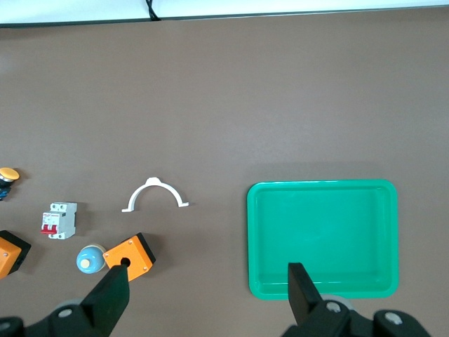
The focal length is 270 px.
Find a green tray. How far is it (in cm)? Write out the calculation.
Pixel: (335, 226)
Edges: (248, 241), (398, 238)
Span in the image = √((398 - 248)² + (241 - 238)²) = 150 px
Real span ≈ 33.0 cm
Distance = focal length · real span / span in the image = 270 · 33.0 / 150 = 59.4 cm
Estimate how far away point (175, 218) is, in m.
0.631
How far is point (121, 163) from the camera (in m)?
0.632
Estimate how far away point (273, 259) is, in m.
0.630
